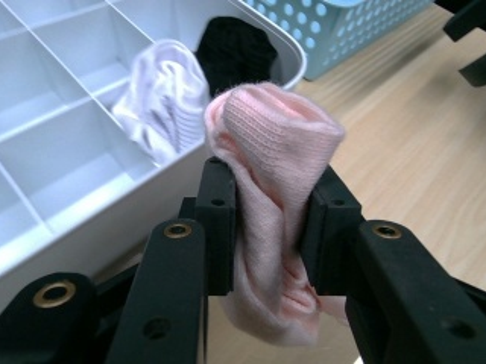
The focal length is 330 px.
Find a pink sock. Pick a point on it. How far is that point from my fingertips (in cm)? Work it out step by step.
Where the fingertips would meet: pixel (270, 188), depth: about 11.2 cm
Pink sock: pixel (275, 137), depth: about 8.4 cm
Ahead = object depth - fingertip depth = 8.4 - 11.2 = -2.8 cm
Right of the fingertips: about -0.1 cm
Down from the fingertips: about -1.3 cm
Total distance = sqrt(ahead^2 + right^2 + down^2) = sqrt((-2.8)^2 + (-0.1)^2 + (-1.3)^2) = 3.1 cm
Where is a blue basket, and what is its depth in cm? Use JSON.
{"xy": [334, 26], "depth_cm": 26.3}
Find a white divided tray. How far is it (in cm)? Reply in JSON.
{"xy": [46, 193], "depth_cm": 21.8}
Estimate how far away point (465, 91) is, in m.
0.350
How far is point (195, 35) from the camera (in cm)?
28.8
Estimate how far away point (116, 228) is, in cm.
16.4
